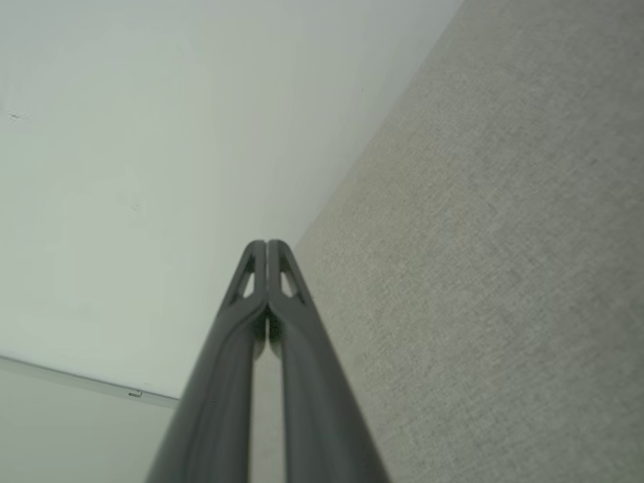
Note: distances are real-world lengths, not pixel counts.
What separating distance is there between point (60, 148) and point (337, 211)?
1.708 ft

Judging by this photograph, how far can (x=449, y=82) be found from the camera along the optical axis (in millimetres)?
307

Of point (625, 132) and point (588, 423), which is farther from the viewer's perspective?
point (625, 132)

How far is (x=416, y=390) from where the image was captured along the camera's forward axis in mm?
216

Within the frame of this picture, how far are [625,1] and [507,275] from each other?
0.491ft

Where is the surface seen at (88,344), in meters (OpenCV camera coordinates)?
(-0.609, 0.272, 0.855)

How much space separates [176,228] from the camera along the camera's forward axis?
27.04 inches

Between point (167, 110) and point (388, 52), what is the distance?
36.1 cm

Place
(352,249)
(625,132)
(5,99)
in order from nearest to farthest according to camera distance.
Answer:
(625,132) < (352,249) < (5,99)

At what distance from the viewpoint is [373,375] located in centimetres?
25.1

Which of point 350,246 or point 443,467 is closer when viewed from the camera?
point 443,467

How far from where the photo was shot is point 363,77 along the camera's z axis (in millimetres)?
571

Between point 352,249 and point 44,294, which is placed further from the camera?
point 44,294

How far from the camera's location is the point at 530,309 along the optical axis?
7.02 inches

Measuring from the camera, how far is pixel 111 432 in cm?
92.3

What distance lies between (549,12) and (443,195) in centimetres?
12.7

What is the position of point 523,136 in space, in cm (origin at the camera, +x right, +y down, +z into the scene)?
(11.2, -5.9, 21.7)

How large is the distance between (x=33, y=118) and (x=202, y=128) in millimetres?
294

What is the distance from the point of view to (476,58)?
0.286m

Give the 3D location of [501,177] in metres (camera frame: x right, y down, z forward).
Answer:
(0.101, -0.037, 0.220)

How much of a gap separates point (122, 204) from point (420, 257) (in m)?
0.599

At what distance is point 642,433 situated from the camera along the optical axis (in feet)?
0.439

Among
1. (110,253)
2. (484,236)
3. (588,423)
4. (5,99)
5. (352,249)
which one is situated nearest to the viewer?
(588,423)
